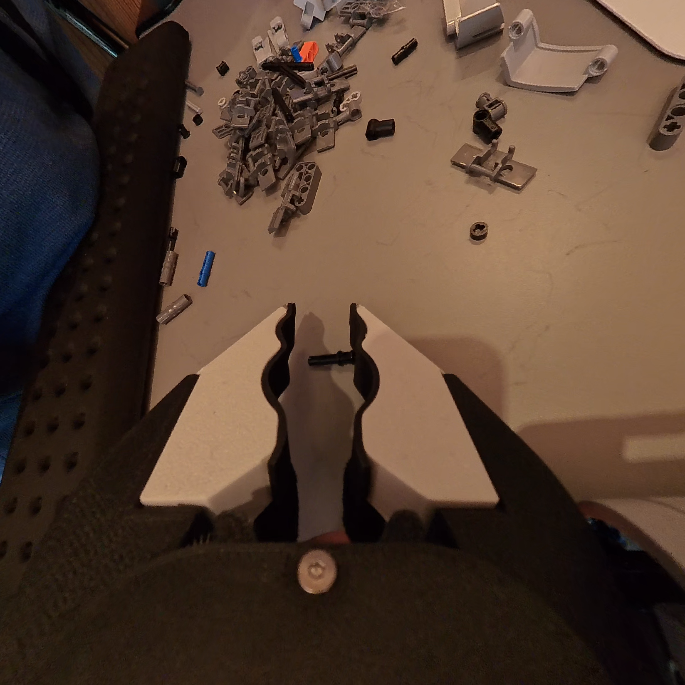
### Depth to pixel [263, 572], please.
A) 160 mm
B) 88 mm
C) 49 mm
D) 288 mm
C)

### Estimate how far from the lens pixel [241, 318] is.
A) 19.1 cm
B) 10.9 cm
A)

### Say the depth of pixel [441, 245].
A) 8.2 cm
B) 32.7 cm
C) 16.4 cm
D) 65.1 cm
C)

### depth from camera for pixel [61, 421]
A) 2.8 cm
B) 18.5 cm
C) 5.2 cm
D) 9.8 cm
B)

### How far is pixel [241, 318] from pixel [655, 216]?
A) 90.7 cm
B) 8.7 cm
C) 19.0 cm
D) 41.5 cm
C)

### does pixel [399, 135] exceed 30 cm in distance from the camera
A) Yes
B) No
B)

